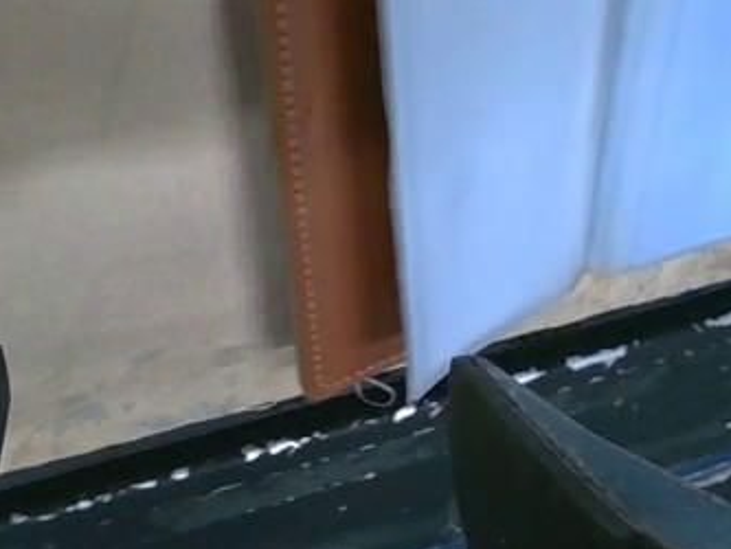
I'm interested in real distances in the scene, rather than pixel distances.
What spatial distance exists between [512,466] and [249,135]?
0.307ft

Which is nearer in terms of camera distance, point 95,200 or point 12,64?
point 12,64

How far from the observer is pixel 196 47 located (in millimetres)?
166

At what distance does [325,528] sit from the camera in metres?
0.258

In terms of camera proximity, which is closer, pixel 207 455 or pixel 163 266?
pixel 163 266

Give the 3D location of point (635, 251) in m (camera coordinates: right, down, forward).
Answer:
(0.064, -0.006, 0.231)

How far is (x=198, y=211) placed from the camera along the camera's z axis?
0.186 m

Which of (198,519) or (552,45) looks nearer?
(552,45)

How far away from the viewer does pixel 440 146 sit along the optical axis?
17.3 centimetres

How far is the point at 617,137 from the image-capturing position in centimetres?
21.0

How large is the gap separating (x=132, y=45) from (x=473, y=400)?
8.4 cm

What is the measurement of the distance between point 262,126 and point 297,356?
5.1cm

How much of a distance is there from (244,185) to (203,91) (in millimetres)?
23

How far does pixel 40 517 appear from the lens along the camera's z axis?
0.699 ft

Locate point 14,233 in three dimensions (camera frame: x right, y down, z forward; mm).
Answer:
(-66, -8, 172)

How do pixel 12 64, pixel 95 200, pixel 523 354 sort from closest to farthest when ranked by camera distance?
pixel 12 64
pixel 95 200
pixel 523 354

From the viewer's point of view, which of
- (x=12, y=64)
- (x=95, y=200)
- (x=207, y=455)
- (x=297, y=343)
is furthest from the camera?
(x=207, y=455)

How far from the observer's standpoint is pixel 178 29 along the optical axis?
0.533 ft

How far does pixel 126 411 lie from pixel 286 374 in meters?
0.038

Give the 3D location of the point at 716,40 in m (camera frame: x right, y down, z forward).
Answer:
(0.073, -0.049, 0.202)

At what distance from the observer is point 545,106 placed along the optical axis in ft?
0.623

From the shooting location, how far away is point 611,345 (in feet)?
0.869

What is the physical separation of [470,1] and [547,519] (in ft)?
0.311
